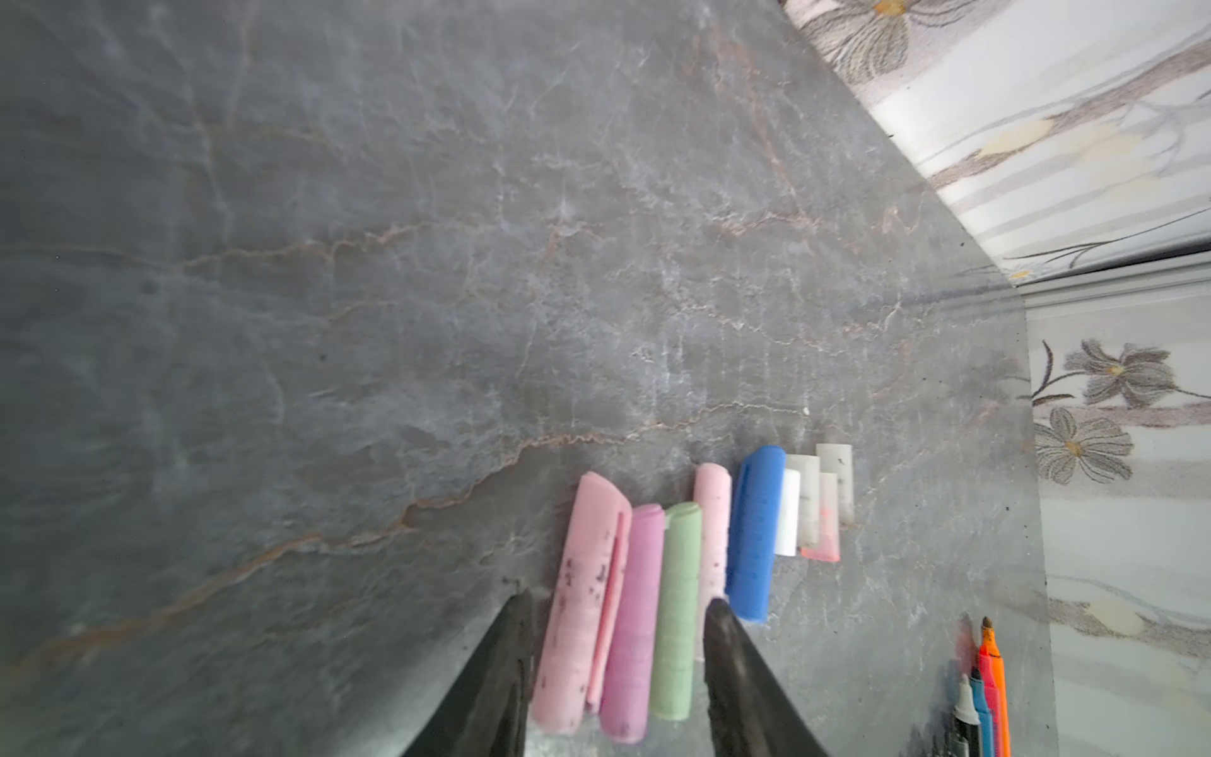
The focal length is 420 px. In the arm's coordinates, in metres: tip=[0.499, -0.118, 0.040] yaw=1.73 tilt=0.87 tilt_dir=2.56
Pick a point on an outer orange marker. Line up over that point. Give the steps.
Outer orange marker: at (990, 650)
Going straight down, the gripper lands at: (567, 593)
Offset right in the image ~ 0.388 m
Offset up in the image ~ -0.123 m
Image right, in the arm's axes = (cos(yaw), sin(yaw)) = (cos(1.73), sin(1.73)) = (-0.159, 0.987)
Image up, in the arm's axes = (-sin(yaw), cos(yaw)) = (-0.987, -0.159)
Move = offset right * image right + offset up * image up = 0.388 * (-0.159, 0.987) + (-0.123) * (-0.987, -0.159) = (0.060, 0.403) m
Target = tip + move = (0.499, -0.118) + (0.060, 0.403) = (0.559, 0.285) m
Distance to move = sqrt(0.060**2 + 0.403**2) = 0.407 m
Lined up before moving (within 0.02 m)? 0.407 >= 0.02, so no
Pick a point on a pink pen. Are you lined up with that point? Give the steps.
Pink pen: at (578, 626)
Going straight down, the gripper lands at: (567, 593)
Offset right in the image ~ 0.002 m
Offset up in the image ~ -0.008 m
Image right, in the arm's axes = (cos(yaw), sin(yaw)) = (cos(1.73), sin(1.73)) = (-0.159, 0.987)
Image up, in the arm's axes = (-sin(yaw), cos(yaw)) = (-0.987, -0.159)
Move = offset right * image right + offset up * image up = 0.002 * (-0.159, 0.987) + (-0.008) * (-0.987, -0.159) = (0.008, 0.003) m
Target = tip + move = (0.499, -0.118) + (0.008, 0.003) = (0.507, -0.115) m
Distance to move = sqrt(0.008**2 + 0.003**2) = 0.009 m
Lined up (within 0.02 m)? 0.009 < 0.02, so yes
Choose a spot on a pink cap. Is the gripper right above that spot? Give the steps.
Pink cap: at (628, 668)
Going straight down, the gripper lands at: (567, 593)
Offset right in the image ~ 0.021 m
Offset up in the image ~ -0.025 m
Image right, in the arm's axes = (cos(yaw), sin(yaw)) = (cos(1.73), sin(1.73)) = (-0.159, 0.987)
Image up, in the arm's axes = (-sin(yaw), cos(yaw)) = (-0.987, -0.159)
Move = offset right * image right + offset up * image up = 0.021 * (-0.159, 0.987) + (-0.025) * (-0.987, -0.159) = (0.021, 0.025) m
Target = tip + move = (0.499, -0.118) + (0.021, 0.025) = (0.520, -0.093) m
Distance to move = sqrt(0.021**2 + 0.025**2) = 0.033 m
Lined up (within 0.02 m)? 0.033 >= 0.02, so no
